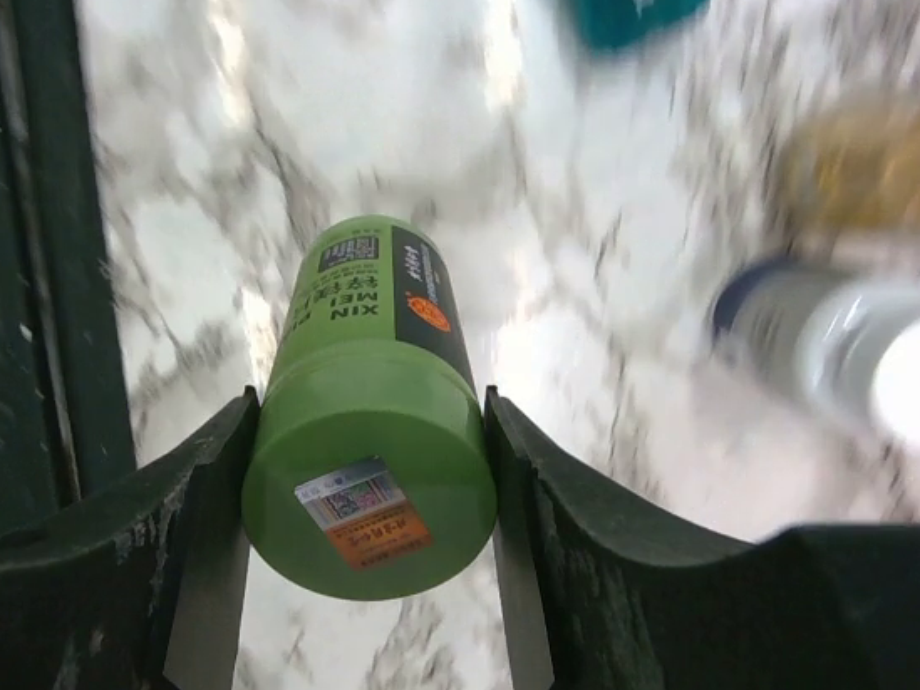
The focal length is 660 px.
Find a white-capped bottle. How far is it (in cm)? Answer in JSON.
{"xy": [838, 340], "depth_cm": 18.2}
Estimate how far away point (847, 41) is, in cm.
23.2
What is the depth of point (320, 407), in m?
0.118
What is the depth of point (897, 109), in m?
0.192
